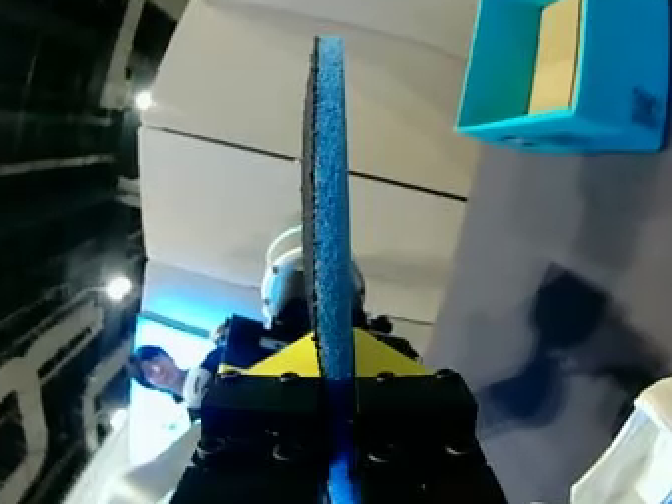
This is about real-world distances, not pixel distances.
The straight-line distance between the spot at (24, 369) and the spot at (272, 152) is 189.7 in.
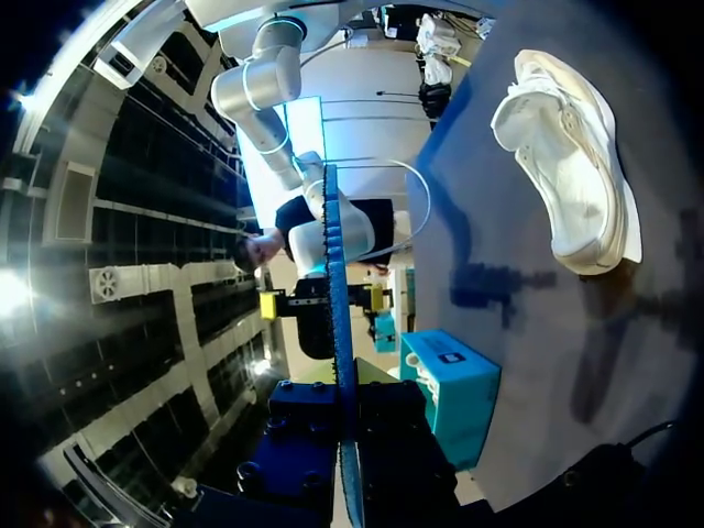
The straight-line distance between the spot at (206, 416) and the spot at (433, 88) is 260.4 in.
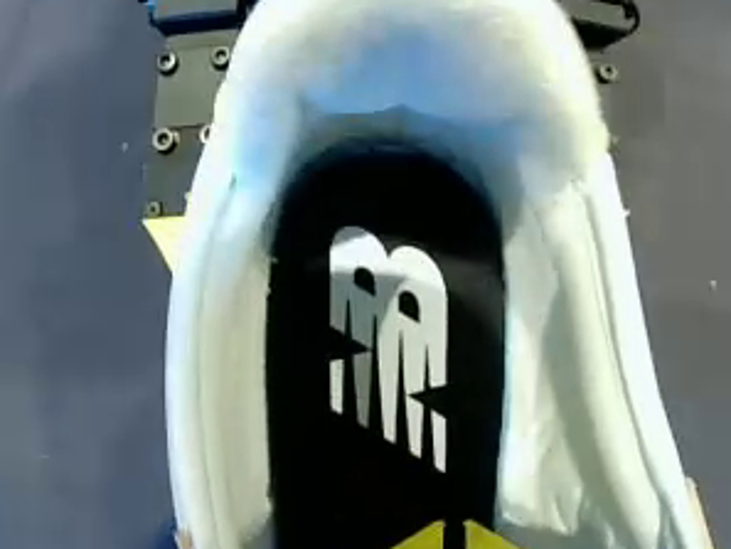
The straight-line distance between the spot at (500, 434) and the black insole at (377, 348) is 1.4 in.
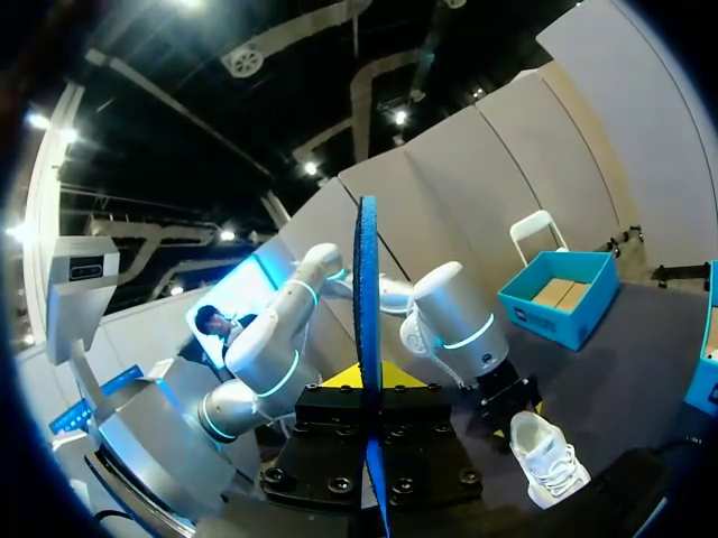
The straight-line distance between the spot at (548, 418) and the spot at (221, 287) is 91.3 in.
